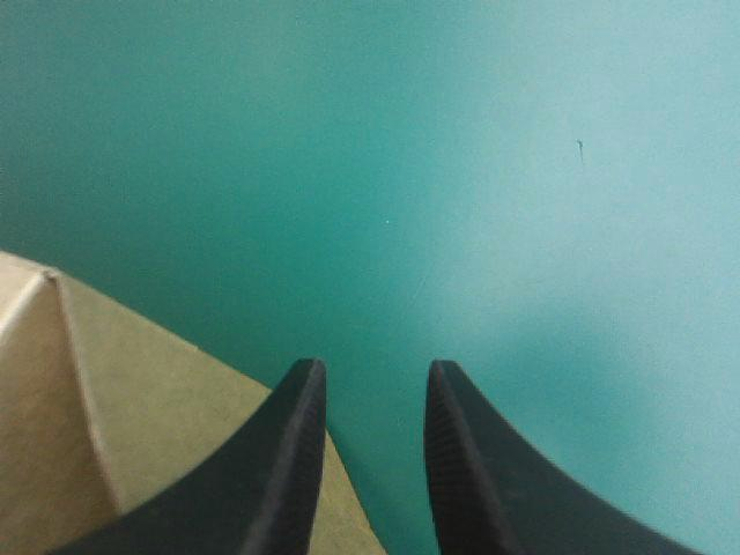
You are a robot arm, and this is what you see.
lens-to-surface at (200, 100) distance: 34 centimetres
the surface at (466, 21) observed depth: 29 centimetres
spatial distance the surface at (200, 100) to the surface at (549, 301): 23 centimetres
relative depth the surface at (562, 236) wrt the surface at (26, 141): -11 centimetres
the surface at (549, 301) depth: 26 centimetres
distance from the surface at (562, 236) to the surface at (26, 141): 34 centimetres
